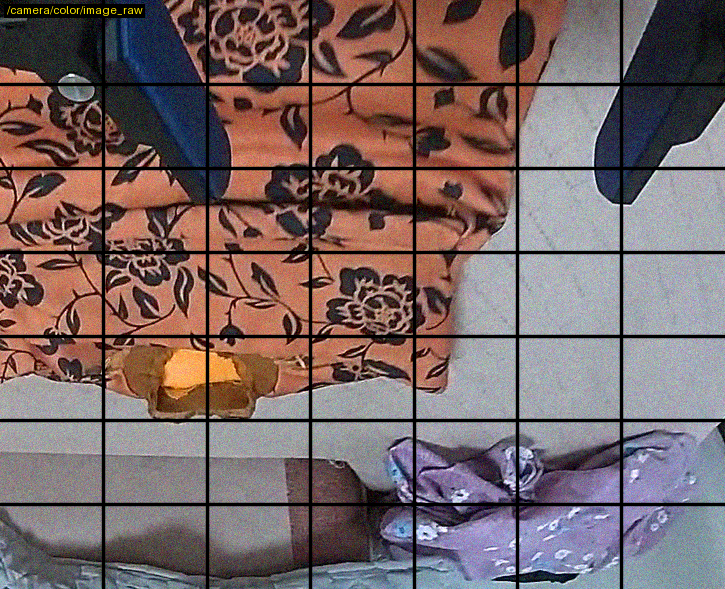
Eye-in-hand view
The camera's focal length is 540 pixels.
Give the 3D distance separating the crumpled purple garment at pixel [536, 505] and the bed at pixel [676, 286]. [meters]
0.310 meters
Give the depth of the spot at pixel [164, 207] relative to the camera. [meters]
0.316 meters
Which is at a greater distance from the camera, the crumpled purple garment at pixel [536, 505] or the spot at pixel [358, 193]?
the crumpled purple garment at pixel [536, 505]
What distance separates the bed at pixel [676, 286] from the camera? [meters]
0.420 meters
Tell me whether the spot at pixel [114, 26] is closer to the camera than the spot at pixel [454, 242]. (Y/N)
Y
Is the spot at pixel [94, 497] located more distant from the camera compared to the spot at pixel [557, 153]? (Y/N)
Y
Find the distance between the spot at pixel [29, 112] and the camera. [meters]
0.257 meters
